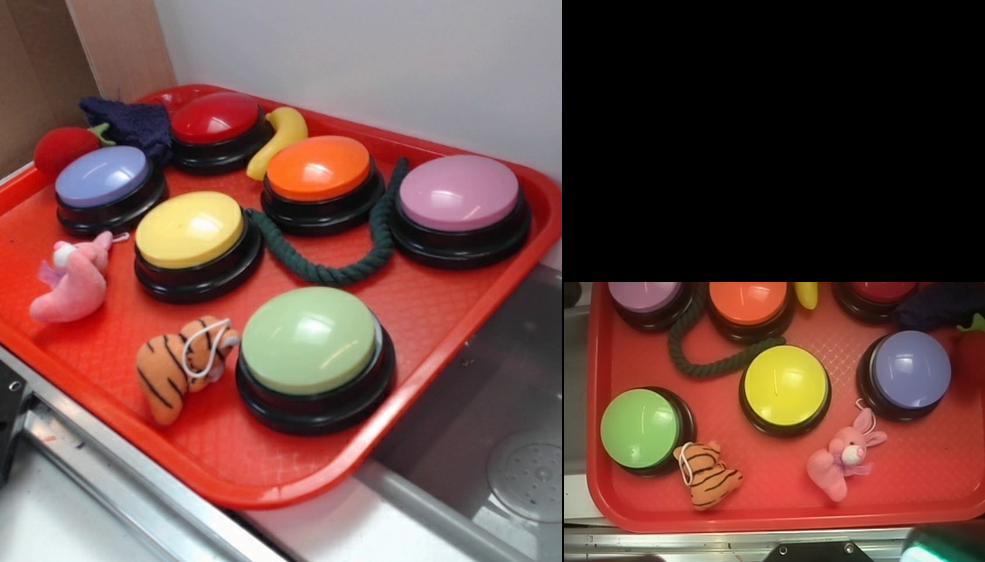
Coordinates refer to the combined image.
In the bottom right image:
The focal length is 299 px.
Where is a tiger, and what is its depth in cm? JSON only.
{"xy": [708, 477], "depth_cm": 25.4}
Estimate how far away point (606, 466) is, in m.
0.277
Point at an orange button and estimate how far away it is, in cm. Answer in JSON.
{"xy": [748, 290], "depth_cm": 26.1}
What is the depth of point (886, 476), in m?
0.293
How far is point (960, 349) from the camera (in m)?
0.280
